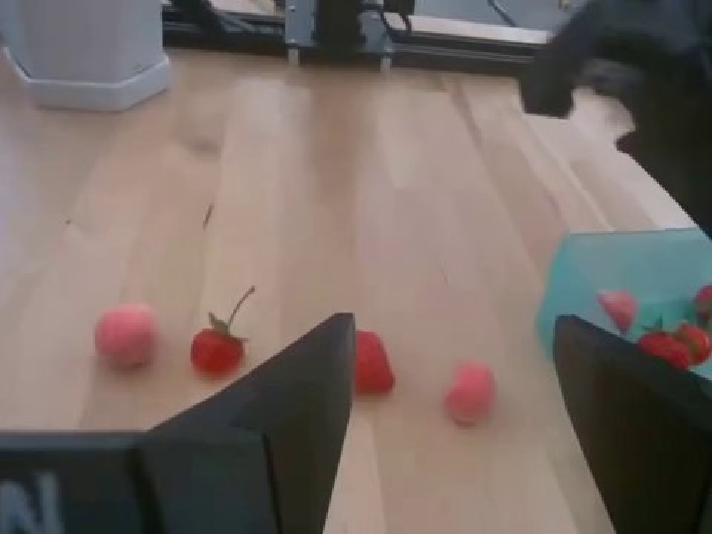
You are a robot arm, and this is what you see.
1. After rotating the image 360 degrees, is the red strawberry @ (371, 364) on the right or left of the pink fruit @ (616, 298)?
left
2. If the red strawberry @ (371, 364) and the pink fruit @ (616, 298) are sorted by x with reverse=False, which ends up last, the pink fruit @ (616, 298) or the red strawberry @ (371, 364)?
the pink fruit
